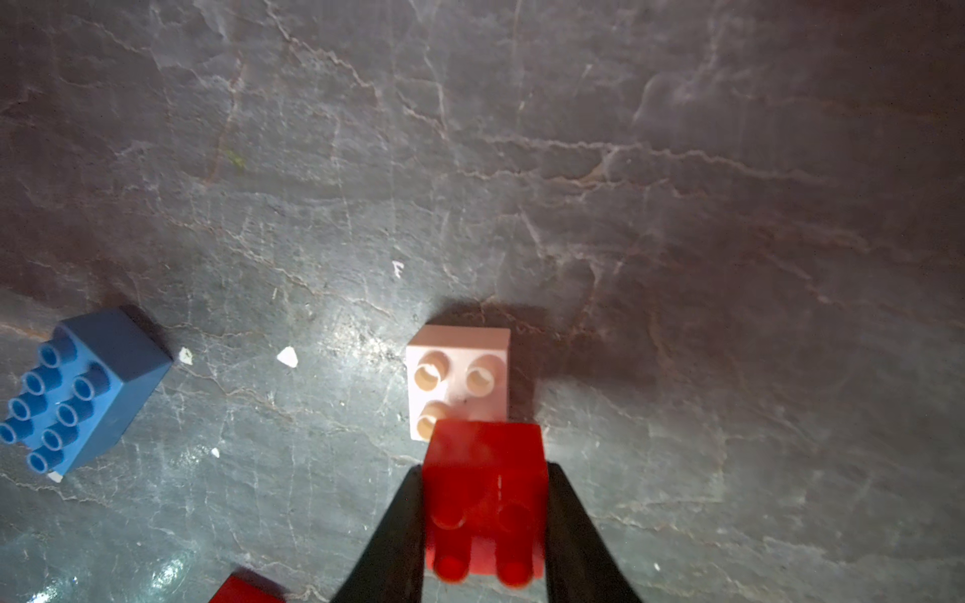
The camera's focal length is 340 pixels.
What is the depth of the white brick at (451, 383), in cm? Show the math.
Physical size ≈ 3.1 cm
Opposite edges: (408, 382), (507, 385)
Apparent size = √((507 - 408)² + (385 - 382)²) = 99 px
Depth = focal length × physical size / apparent size = 340 × 3.1 / 99 = 10.6 cm
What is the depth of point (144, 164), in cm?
12.6
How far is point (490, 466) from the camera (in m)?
0.09
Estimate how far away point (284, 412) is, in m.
0.14
